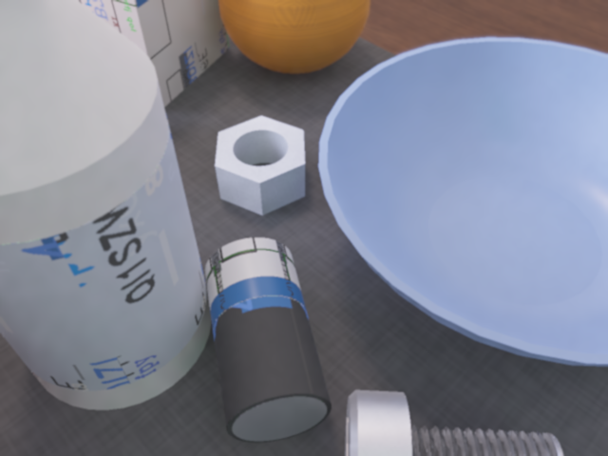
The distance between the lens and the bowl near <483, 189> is 26 cm.
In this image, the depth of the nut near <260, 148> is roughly 27 cm.
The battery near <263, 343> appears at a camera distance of 18 cm.
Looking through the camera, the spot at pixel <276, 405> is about 17 cm away.
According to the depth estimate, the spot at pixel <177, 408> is 20 cm from the camera.
